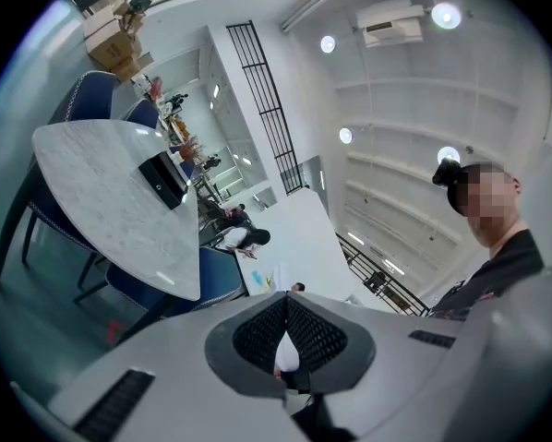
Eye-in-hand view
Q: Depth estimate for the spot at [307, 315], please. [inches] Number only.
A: 3.1
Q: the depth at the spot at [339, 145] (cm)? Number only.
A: 487.1
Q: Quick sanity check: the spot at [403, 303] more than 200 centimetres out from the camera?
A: Yes
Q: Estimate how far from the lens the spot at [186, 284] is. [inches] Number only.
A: 15.1
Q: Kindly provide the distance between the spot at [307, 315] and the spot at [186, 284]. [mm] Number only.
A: 456
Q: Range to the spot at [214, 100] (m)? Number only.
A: 4.026
